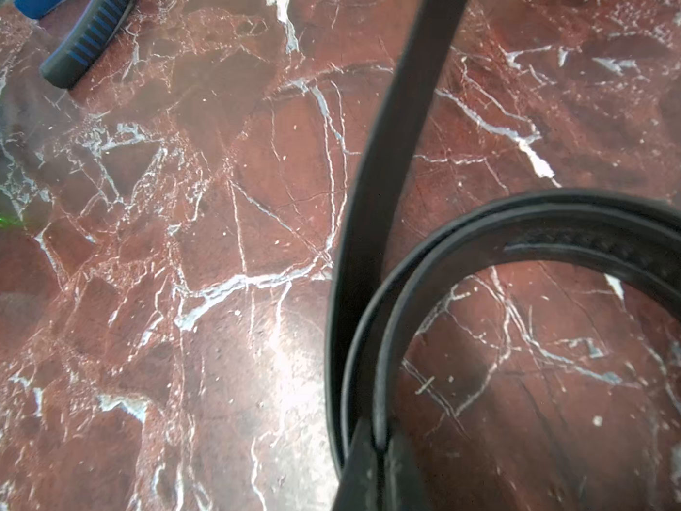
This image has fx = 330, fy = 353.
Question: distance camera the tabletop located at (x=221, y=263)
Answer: Its depth is about 17 centimetres.

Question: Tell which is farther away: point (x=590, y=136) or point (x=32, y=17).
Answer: I'd go with point (x=32, y=17).

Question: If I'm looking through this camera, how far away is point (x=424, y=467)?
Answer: Somewhere near 12 centimetres.

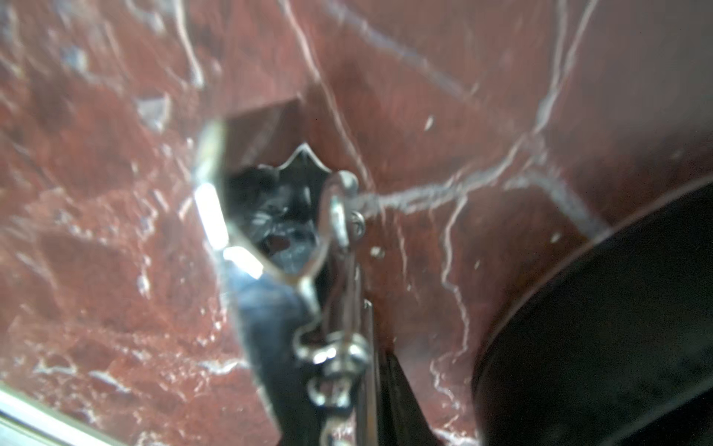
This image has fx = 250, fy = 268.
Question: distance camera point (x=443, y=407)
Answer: Its depth is about 11 centimetres.

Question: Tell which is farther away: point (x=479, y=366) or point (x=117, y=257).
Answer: I'd go with point (x=479, y=366).

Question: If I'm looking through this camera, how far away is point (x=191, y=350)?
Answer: Somewhere near 9 centimetres.

